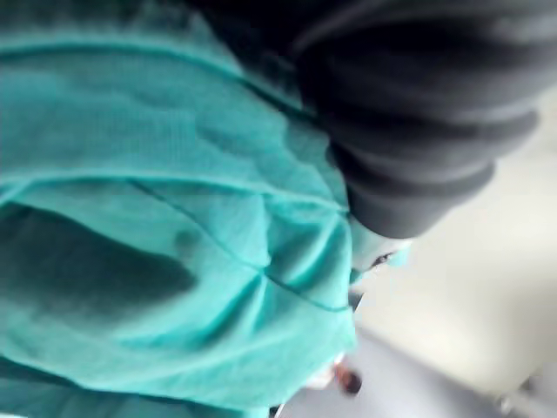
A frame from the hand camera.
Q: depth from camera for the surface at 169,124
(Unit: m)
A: 0.069 m
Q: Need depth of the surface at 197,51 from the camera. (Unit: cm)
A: 6.3 cm
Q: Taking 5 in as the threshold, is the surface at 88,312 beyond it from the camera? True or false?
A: false
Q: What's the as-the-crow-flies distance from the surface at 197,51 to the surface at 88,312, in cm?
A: 6.9 cm
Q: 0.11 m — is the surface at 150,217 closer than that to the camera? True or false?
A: true
